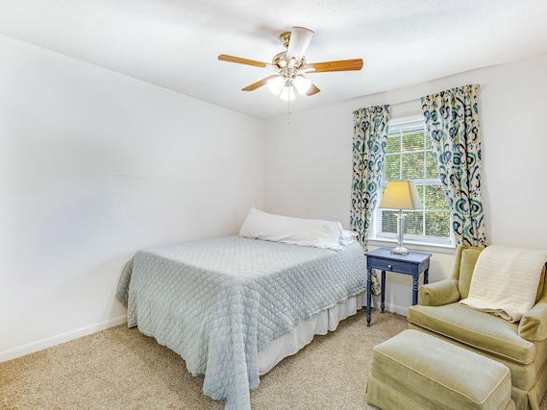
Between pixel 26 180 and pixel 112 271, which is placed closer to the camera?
pixel 26 180

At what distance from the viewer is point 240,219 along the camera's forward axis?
397cm

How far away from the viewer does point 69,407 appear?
1665 millimetres

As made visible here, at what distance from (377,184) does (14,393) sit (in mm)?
3378

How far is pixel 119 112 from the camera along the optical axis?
2.72 meters

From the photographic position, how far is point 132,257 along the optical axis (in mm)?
2802

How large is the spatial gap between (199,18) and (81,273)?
225 centimetres

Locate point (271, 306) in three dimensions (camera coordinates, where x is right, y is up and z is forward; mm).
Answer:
(-16, -695, 1972)

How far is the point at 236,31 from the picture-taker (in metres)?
2.00

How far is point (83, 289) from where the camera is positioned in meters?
2.50

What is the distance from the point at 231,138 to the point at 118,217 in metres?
1.74

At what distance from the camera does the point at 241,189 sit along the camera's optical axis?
157 inches

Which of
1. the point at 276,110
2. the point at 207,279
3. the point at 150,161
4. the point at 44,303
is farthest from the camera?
the point at 276,110

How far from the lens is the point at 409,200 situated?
8.75ft

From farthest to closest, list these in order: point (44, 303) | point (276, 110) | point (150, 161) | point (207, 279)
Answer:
point (276, 110)
point (150, 161)
point (44, 303)
point (207, 279)

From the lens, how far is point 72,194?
242cm

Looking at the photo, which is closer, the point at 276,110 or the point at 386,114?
the point at 386,114

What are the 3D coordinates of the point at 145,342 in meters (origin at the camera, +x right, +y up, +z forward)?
(-1.08, -1.16, 2.41)

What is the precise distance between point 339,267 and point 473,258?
1.07m

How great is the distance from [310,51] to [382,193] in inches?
67.9

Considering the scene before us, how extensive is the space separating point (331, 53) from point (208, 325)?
7.22 feet

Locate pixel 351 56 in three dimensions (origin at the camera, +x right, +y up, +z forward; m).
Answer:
(0.63, 1.21, 2.37)
